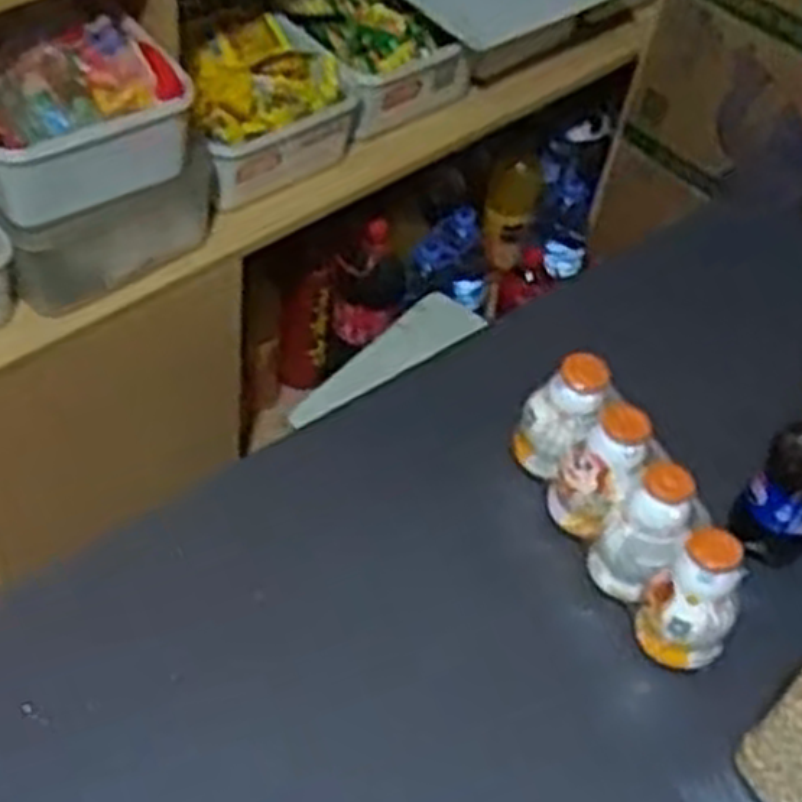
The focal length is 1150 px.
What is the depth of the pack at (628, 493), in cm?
81.8
